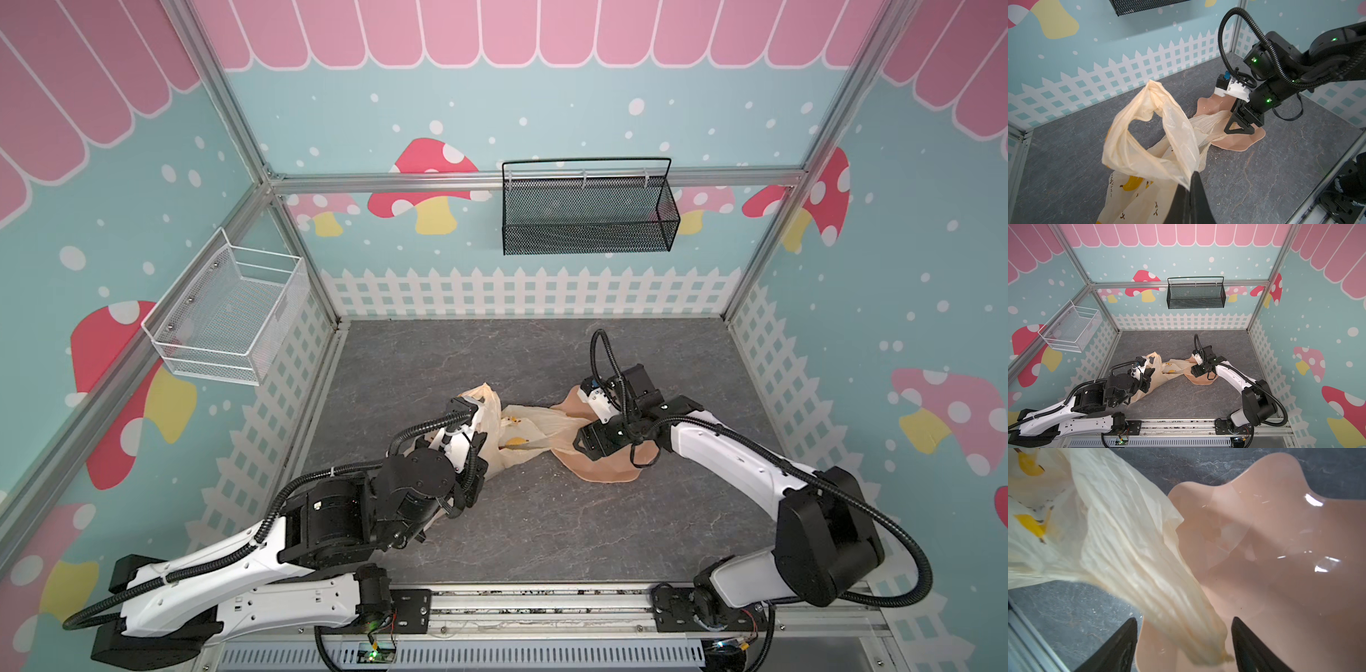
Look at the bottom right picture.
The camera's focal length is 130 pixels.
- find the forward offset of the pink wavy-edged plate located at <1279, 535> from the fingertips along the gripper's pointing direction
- 7.6 cm.
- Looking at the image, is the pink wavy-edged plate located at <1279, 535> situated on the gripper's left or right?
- Right.
